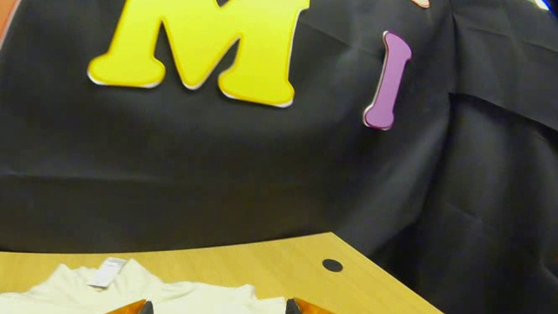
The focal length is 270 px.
Identify whichever of the spot at pixel (219, 268) and the spot at pixel (72, 293) lies farther from the camera.
Answer:
spot at pixel (219, 268)
What's the depth to the spot at pixel (419, 33)? Give it in centimeters. Number only.
Answer:
62.1
Compute the depth of the spot at pixel (308, 126) in camera coordinates. Give it in centimeters. Number only.
Answer:
51.8
